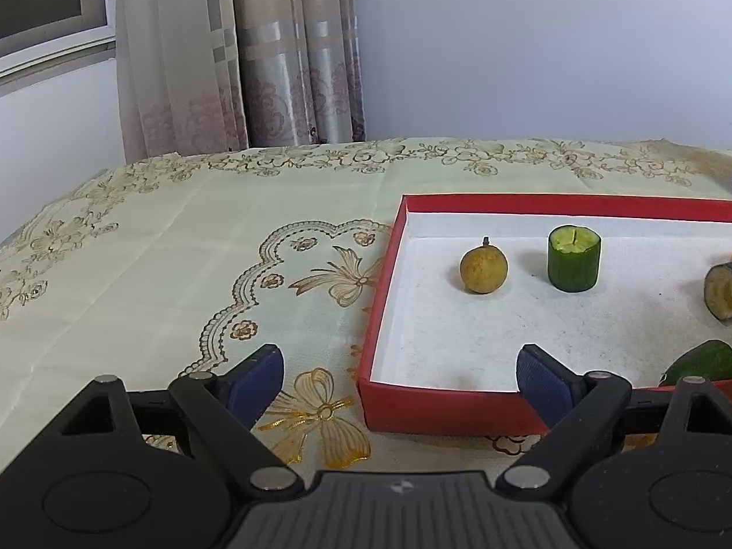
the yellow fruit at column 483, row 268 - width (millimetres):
30
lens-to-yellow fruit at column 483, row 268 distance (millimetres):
258
